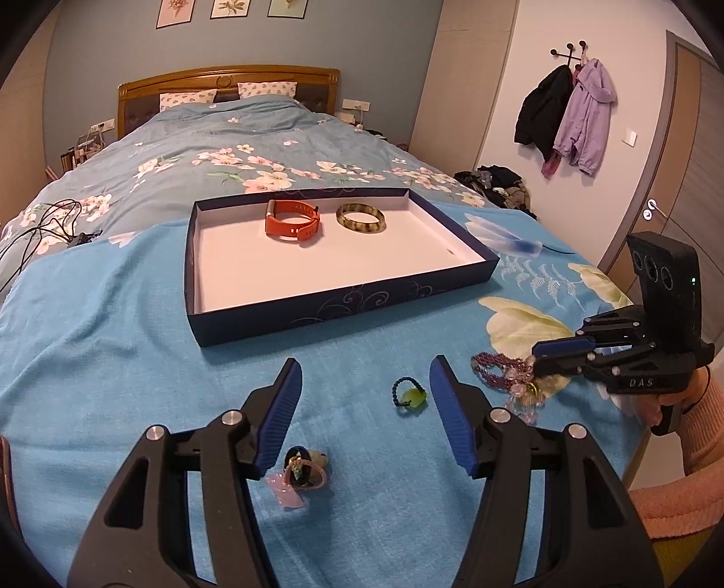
The distance between the lens and the dark blue tray at x=344, y=308 is 8.3 in.
Weighing the green bead at x=410, y=396 against the point at x=211, y=239 for camera distance, the nearer is the green bead at x=410, y=396.
A straight line from the point at x=379, y=238 to the green bead at x=410, y=396 would be 8.0 in long.
Along the camera's viewing axis, the point at x=358, y=97 is 79.3 in out.
